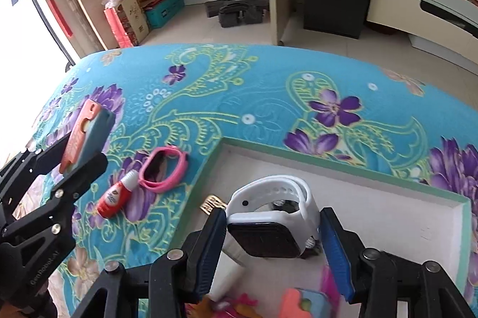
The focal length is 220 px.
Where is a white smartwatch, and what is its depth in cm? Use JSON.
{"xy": [266, 234], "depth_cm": 10.2}
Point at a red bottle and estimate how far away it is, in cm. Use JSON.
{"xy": [119, 194], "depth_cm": 21.5}
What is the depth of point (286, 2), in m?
0.894
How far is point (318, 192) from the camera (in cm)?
21.5
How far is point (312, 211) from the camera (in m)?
0.109
